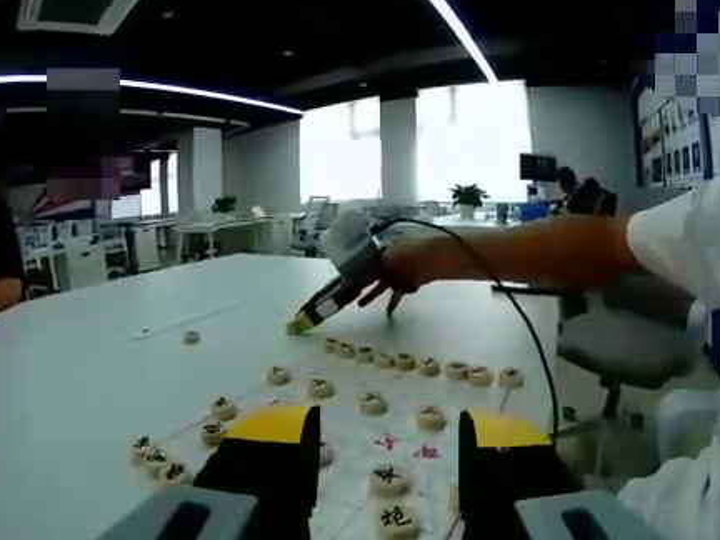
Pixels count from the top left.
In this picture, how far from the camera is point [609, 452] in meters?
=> 0.941 m
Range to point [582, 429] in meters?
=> 1.120 m
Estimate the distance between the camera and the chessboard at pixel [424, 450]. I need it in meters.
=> 0.255 m
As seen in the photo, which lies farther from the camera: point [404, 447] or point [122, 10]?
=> point [122, 10]
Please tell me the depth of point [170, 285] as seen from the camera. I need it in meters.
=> 0.854 m
